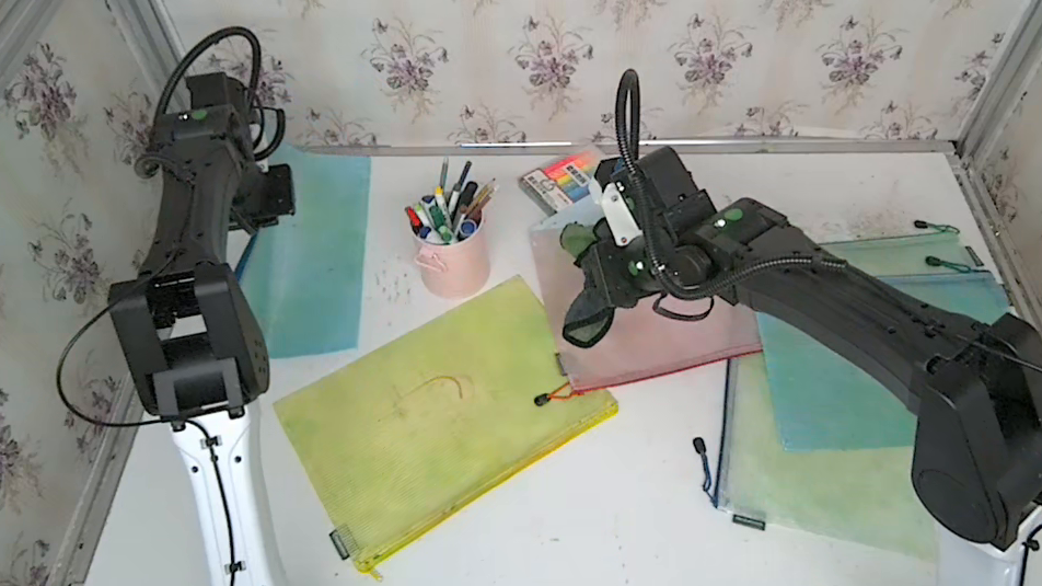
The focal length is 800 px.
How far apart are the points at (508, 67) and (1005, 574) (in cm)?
87.7
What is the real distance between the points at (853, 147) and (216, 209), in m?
0.964
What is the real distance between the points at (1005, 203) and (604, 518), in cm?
79.6
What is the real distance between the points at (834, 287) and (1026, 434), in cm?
15.2
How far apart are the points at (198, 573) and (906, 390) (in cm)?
56.9
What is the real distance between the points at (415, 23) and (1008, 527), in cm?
92.0
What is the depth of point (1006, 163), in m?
1.208
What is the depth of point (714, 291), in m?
0.665
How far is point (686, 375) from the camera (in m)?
0.978
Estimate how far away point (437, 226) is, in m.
0.986
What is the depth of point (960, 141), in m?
1.273
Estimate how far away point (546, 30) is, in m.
1.139
